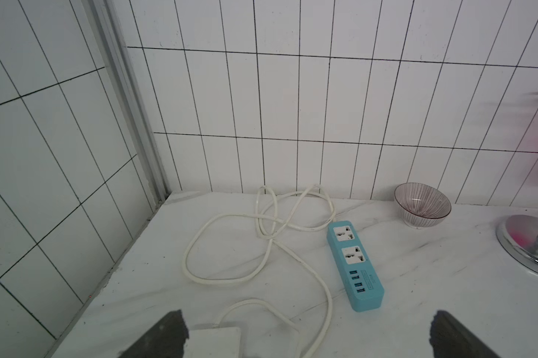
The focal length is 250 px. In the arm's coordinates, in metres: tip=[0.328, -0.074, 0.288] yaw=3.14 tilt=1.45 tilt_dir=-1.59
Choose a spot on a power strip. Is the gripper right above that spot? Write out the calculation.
Power strip: at (362, 284)
Spot straight below the gripper: below the image
Error right in the image ≈ 0.111 m
Error up in the image ≈ 0.185 m
Image right, in the arm's axes = (cos(yaw), sin(yaw)) = (cos(3.14), sin(3.14)) = (-1.000, 0.002)
Image up, in the arm's axes = (-sin(yaw), cos(yaw)) = (-0.002, -1.000)
Move = error right × image right + error up × image up = 0.111 × (-1.000, 0.002) + 0.185 × (-0.002, -1.000) = (-0.111, -0.185) m
Goal = tip + move = (0.328, -0.074) + (-0.111, -0.185) = (0.217, -0.259) m
Distance to move = √((-0.111)² + (-0.185)²) = 0.216 m
Lined up (within 0.02 m)? 0.216 ≥ 0.02, so no
